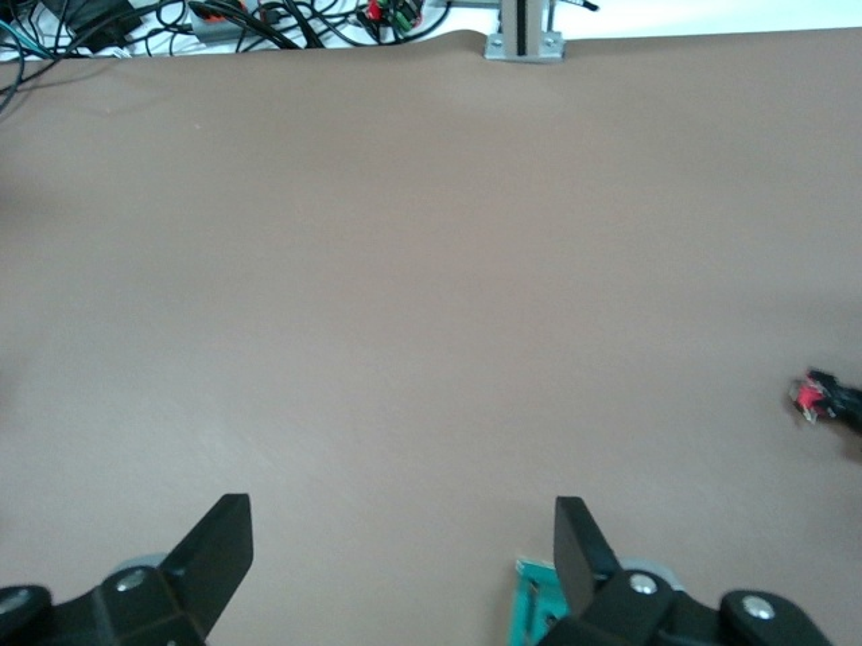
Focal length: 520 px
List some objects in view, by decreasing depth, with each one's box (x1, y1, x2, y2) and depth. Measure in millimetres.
1. black and red toy: [789, 369, 862, 431], 342 mm
2. teal plastic object: [509, 560, 568, 646], 291 mm

